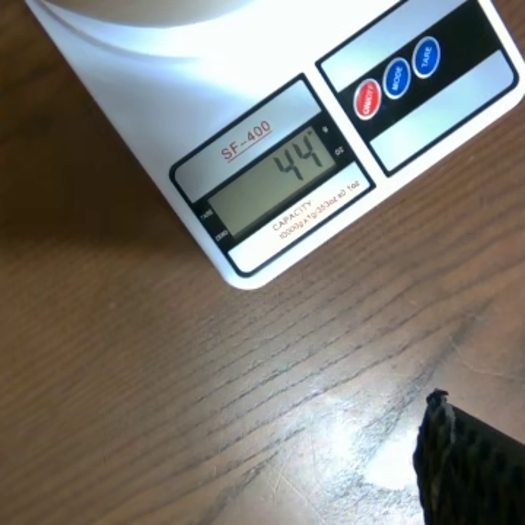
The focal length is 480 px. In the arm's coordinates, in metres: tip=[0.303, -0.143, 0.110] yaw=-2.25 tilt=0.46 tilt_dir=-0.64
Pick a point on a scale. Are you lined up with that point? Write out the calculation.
Scale: pixel (285, 107)
Where the gripper would land: (202, 337)
Offset right in the image: about 0.032 m
Offset up in the image: about 0.097 m
Image right, in the arm's axes = (cos(yaw), sin(yaw)) = (cos(-2.25), sin(-2.25)) = (-0.628, -0.778)
Image up, in the arm's axes = (-sin(yaw), cos(yaw)) = (0.778, -0.628)
Move = offset right * image right + offset up * image up = 0.032 * (-0.628, -0.778) + 0.097 * (0.778, -0.628) = (0.055, -0.086) m
New position = tip + move = (0.303, -0.143) + (0.055, -0.086) = (0.358, -0.229) m
Length of the move = sqrt(0.055^2 + (-0.086)^2) = 0.102 m
Lined up (within 0.02 m)? 0.102 >= 0.02, so no
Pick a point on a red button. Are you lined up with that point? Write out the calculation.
Red button: pixel (368, 95)
Where the gripper would land: (202, 337)
Offset right in the image: about 0.066 m
Offset up in the image: about 0.102 m
Image right, in the arm's axes = (cos(yaw), sin(yaw)) = (cos(-2.25), sin(-2.25)) = (-0.628, -0.778)
Image up, in the arm's axes = (-sin(yaw), cos(yaw)) = (0.778, -0.628)
Move = offset right * image right + offset up * image up = 0.066 * (-0.628, -0.778) + 0.102 * (0.778, -0.628) = (0.038, -0.115) m
New position = tip + move = (0.303, -0.143) + (0.038, -0.115) = (0.341, -0.258) m
Length of the move = sqrt(0.038^2 + (-0.115)^2) = 0.121 m
Lined up (within 0.02 m)? 0.121 >= 0.02, so no
